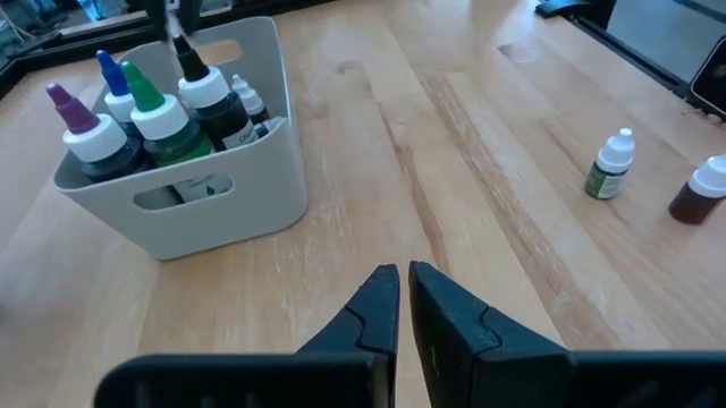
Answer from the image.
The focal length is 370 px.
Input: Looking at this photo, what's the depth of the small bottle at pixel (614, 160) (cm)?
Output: 21.8
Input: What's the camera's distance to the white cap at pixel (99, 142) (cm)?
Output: 20.3
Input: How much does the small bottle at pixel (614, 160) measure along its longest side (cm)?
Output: 4.7
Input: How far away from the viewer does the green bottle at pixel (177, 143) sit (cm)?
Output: 21.5
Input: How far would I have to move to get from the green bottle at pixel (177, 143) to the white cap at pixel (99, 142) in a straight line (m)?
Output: 0.040
